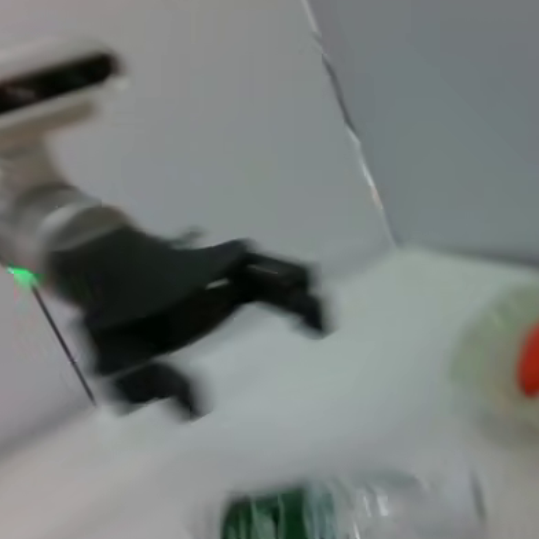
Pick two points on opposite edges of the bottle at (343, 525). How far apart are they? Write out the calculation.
Real size ≈ 17.2 cm
Edges: (195, 525), (484, 525)
Size in pixels = 484 - 195 = 289 px
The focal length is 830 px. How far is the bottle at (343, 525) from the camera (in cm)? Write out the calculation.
Depth = focal length * real size / size in pixels = 830 * 17.2 / 289 = 49.4 cm
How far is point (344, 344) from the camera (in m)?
0.83
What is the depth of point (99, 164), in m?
0.87
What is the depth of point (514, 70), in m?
0.74
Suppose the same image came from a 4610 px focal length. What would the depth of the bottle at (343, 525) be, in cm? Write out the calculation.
Depth = focal length * real size / size in pixels = 4610 * 17.2 / 289 = 274.4 cm
